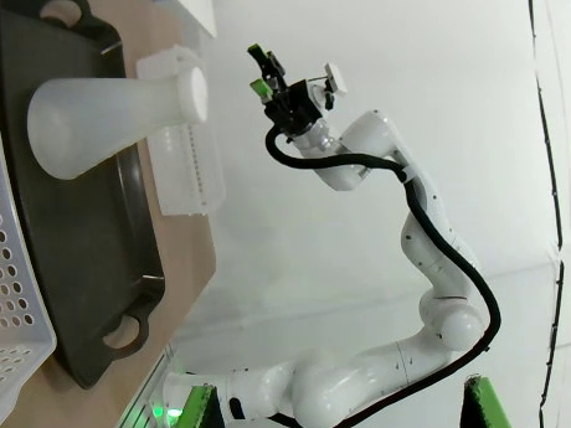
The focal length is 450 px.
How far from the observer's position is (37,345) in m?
0.265

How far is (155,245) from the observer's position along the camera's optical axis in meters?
0.630

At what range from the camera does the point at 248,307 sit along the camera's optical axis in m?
1.752

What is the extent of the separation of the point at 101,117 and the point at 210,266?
24.94 inches

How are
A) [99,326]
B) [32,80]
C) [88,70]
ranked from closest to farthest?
[32,80], [99,326], [88,70]

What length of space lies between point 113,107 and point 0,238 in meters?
0.166

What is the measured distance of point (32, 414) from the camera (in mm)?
310

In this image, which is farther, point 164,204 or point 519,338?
point 519,338

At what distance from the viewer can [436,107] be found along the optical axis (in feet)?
4.717

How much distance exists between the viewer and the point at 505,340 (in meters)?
1.569

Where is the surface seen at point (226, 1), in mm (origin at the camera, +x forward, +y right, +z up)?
(1451, -216, 742)

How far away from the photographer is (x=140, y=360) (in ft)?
1.804

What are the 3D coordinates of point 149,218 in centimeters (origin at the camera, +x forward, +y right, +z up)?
(62.2, -19.4, -0.5)

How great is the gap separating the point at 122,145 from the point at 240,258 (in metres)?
1.315

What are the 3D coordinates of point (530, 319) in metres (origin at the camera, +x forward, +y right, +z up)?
(1.537, 0.953, -0.401)

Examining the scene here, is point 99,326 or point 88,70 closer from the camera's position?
point 99,326

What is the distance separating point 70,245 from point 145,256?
189mm

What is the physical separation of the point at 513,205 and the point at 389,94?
0.593 meters

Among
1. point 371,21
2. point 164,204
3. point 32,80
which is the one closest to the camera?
point 32,80

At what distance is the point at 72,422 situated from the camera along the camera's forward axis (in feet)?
1.192

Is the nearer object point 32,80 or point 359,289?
point 32,80

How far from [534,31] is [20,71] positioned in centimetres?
154.3

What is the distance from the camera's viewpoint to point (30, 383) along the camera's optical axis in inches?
12.68
